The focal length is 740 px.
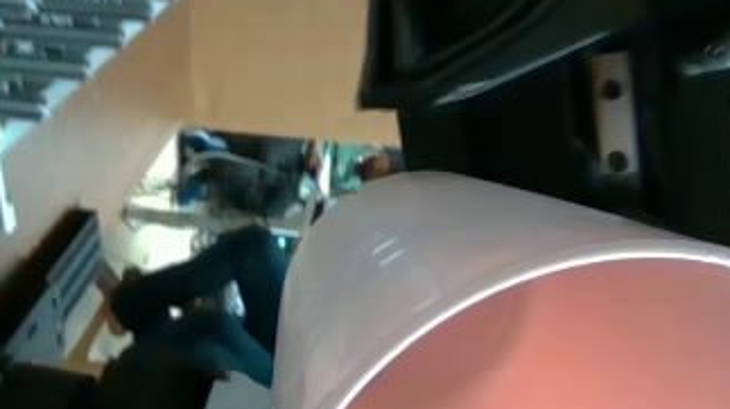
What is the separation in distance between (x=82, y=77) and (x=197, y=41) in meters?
0.536

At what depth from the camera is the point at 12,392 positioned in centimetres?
43.3

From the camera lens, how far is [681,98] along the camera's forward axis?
0.200m

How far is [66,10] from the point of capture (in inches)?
18.50

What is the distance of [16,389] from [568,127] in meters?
0.380

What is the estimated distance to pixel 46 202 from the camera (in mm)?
547

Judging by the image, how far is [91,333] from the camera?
0.600m

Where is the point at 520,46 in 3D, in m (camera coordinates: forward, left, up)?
(0.151, -0.030, 0.032)

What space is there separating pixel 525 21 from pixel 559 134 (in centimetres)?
5.4

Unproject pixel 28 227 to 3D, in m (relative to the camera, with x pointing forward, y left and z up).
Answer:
(0.522, 0.252, -0.017)

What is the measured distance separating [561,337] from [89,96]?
56.0 cm

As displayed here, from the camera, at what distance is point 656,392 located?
0.387 ft

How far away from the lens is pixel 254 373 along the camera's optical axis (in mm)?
451

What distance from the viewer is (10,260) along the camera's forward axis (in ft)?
1.645

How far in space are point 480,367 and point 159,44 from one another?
2.356ft

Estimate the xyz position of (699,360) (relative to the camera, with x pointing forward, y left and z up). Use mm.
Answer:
(110, -47, -22)

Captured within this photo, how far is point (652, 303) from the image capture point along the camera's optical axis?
0.114 meters
